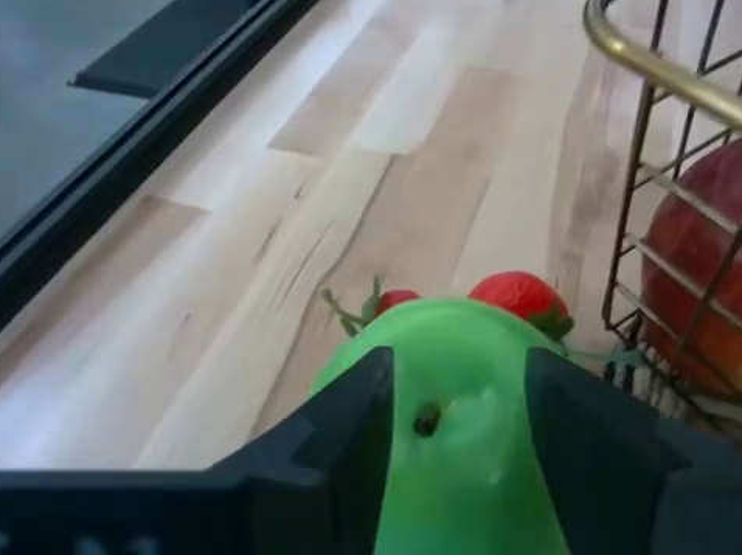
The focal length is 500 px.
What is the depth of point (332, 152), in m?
0.28
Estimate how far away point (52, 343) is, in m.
0.22
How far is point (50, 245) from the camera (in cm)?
23.8
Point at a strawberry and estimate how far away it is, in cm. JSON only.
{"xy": [513, 290], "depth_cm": 18.2}
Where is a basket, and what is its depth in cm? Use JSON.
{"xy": [724, 413], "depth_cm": 17.7}
